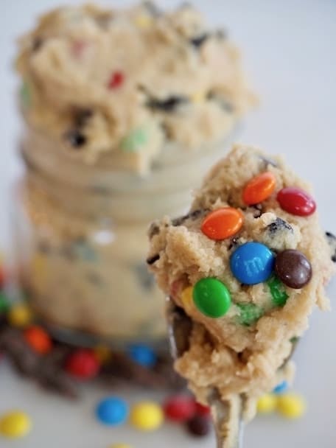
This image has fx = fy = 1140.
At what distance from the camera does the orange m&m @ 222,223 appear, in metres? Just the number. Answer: 0.338
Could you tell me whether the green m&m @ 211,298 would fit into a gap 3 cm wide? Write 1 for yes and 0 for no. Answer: 1
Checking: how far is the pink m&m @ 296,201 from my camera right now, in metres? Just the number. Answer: 0.344
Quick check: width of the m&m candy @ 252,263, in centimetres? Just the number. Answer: 1.3
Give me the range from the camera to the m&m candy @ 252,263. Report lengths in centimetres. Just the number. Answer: 33.1
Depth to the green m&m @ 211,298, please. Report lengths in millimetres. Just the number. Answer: 333
